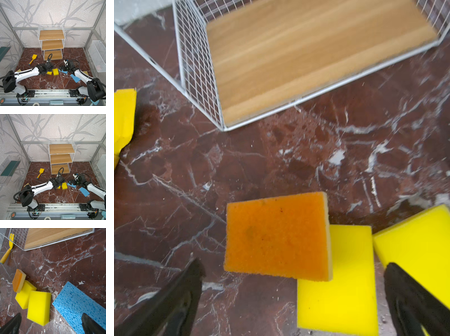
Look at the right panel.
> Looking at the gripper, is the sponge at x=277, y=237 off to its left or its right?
left
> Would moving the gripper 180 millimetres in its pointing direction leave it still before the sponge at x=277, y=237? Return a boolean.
false
